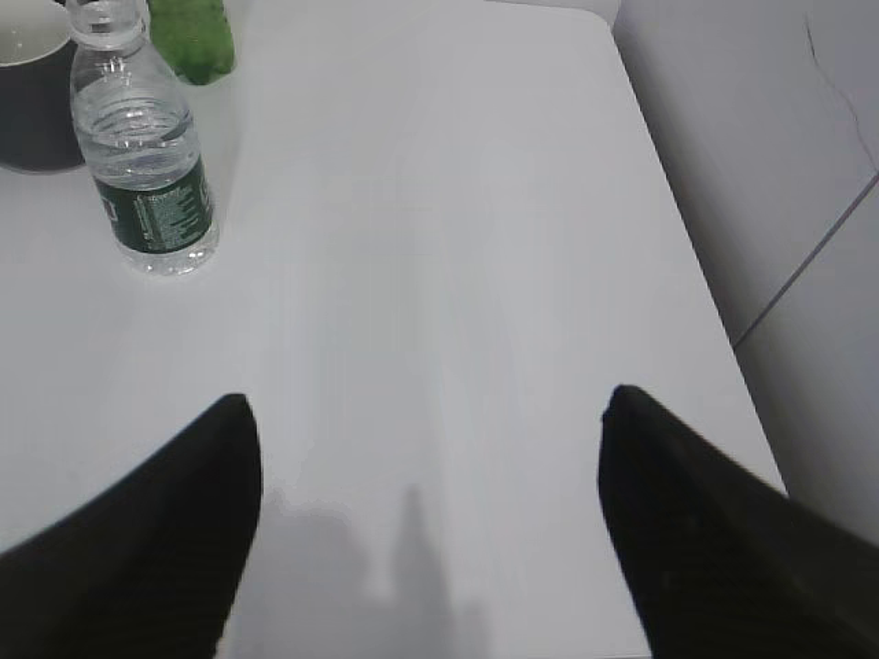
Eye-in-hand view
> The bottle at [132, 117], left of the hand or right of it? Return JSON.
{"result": "left"}
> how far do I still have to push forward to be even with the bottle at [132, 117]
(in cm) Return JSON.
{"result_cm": 24.8}
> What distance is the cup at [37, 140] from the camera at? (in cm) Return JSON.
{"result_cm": 43.0}
